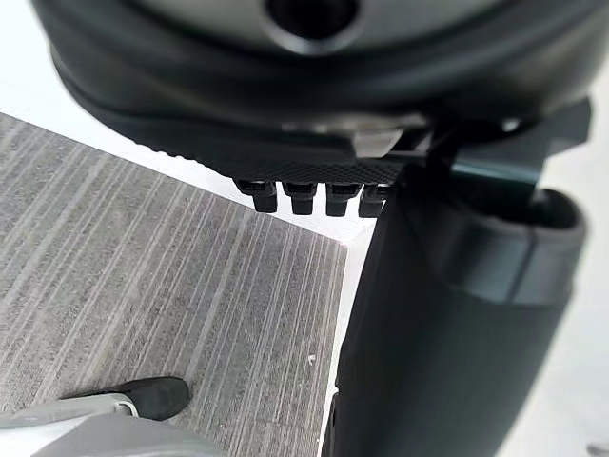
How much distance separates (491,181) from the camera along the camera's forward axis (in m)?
0.048

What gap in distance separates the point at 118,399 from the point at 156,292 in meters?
0.186

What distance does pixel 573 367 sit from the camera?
0.217 meters

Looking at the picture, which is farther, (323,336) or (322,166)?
(323,336)

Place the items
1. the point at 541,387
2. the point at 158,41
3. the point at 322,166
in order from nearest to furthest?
1. the point at 158,41
2. the point at 322,166
3. the point at 541,387

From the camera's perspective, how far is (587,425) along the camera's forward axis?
0.638 feet

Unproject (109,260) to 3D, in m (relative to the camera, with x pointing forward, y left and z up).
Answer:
(0.551, 0.397, -0.034)

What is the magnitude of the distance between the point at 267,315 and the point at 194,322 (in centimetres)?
14.9

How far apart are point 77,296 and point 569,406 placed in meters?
0.689

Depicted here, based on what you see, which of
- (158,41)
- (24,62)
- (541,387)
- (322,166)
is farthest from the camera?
(24,62)

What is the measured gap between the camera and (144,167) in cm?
64.9

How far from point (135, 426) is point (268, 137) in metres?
0.221

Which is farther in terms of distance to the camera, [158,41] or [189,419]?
[189,419]

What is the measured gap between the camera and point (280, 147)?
6.1cm

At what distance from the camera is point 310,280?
70.0 centimetres

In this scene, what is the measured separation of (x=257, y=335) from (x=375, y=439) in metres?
0.579

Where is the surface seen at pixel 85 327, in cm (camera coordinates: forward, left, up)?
(49.8, 40.4, -14.8)

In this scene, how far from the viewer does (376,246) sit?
2.43 inches

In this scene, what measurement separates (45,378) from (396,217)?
25.30 inches

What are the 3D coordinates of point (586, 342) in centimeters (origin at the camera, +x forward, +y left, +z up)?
(21.4, -20.9, -7.7)

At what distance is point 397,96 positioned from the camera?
1.93 inches

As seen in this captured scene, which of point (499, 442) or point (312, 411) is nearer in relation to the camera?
point (499, 442)

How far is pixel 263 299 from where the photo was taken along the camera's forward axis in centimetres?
63.7
